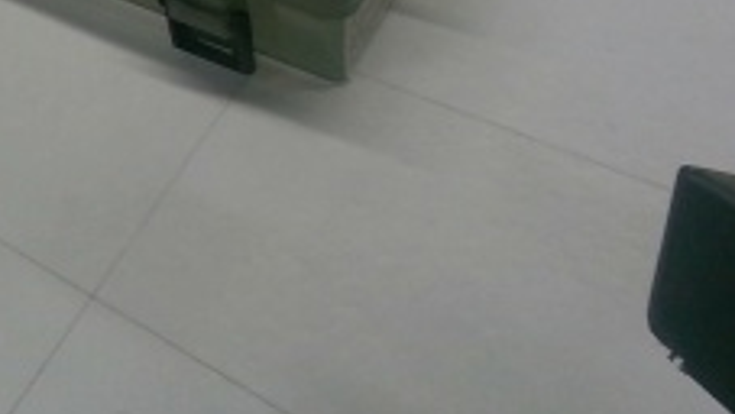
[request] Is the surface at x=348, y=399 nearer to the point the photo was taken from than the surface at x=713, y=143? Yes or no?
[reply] Yes.
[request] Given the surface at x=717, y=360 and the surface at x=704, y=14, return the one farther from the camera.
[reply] The surface at x=704, y=14.
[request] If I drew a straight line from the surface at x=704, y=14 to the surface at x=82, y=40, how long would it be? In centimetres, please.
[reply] 18.6 cm.
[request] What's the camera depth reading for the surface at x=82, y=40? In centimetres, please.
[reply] 21.2 cm.
